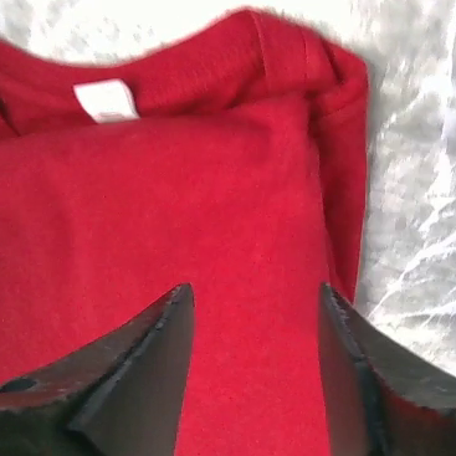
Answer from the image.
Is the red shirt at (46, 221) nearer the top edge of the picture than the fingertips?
Yes.
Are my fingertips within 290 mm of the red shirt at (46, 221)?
Yes
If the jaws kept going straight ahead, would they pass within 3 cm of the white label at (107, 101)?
No
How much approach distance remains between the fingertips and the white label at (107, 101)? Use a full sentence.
The forward offset of the white label at (107, 101) from the gripper's fingertips along the tool axis is 12 cm.
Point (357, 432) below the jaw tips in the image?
Yes.
